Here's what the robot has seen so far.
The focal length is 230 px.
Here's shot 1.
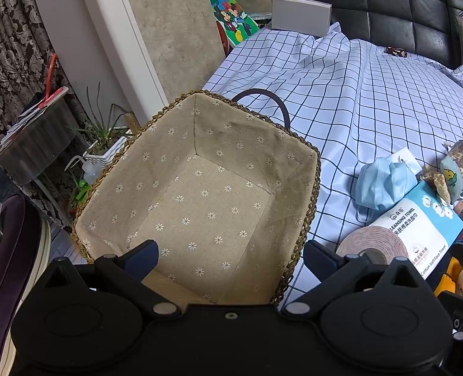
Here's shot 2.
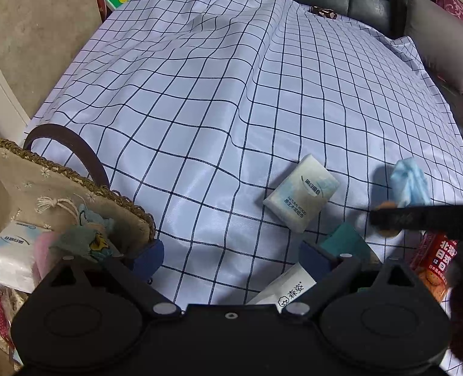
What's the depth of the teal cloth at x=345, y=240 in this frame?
7.5 in.
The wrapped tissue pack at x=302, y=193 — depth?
8.8 in.
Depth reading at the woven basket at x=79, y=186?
5.3 in.
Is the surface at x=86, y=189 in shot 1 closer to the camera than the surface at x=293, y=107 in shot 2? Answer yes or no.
No.
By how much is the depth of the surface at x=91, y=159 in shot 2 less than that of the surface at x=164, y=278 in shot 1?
3.7 in.
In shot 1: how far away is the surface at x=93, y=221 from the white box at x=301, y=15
31.0 in.
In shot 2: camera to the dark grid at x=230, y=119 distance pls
9.5 in.
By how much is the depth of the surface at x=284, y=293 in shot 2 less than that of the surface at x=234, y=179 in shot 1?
5.6 in.
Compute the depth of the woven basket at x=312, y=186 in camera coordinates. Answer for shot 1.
8.9 in.
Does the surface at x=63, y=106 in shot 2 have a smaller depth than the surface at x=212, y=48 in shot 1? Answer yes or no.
Yes.
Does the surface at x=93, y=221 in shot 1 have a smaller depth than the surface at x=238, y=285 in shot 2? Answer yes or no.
Yes.
